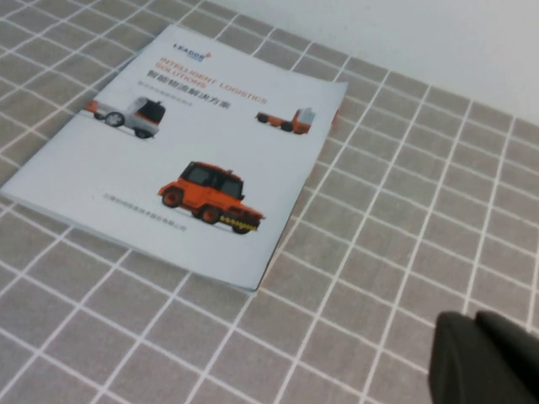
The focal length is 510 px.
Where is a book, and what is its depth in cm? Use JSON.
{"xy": [184, 166], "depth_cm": 45.0}
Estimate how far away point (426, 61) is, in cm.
58.4
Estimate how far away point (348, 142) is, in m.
0.509
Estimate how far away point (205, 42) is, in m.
0.576
